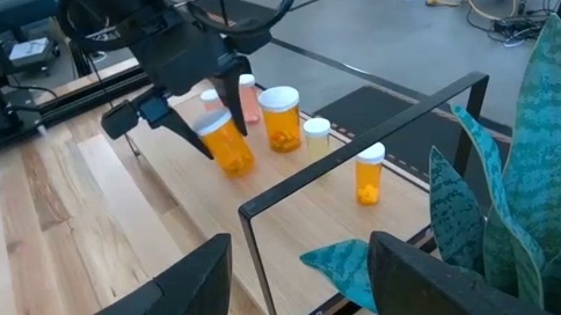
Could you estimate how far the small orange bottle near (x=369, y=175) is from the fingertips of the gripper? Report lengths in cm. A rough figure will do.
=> 26 centimetres
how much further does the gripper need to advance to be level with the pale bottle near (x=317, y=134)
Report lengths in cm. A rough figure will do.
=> 28 centimetres
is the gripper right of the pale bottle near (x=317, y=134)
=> no
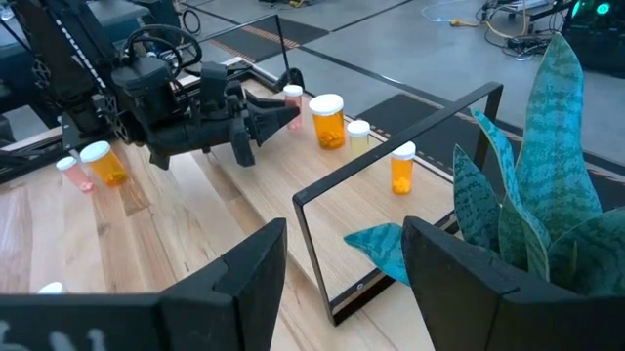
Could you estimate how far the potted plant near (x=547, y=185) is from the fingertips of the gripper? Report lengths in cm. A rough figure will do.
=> 16 centimetres
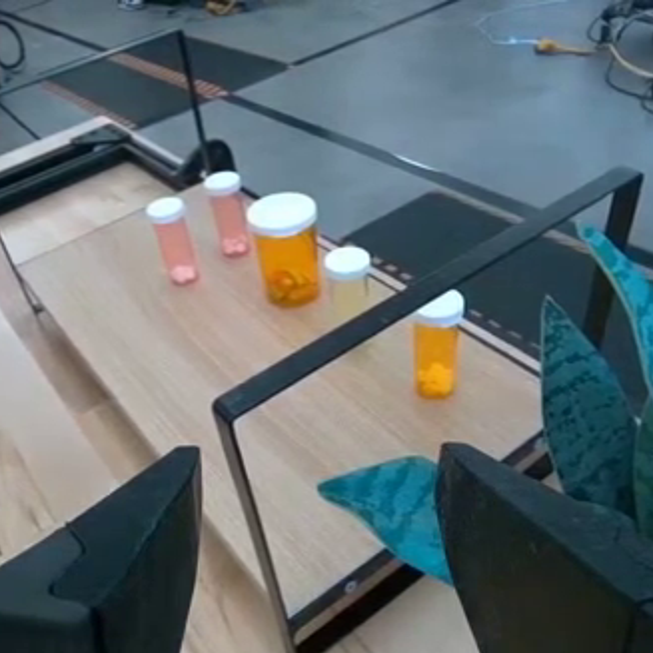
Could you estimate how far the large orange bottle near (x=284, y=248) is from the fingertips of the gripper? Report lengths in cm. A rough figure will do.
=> 32 centimetres
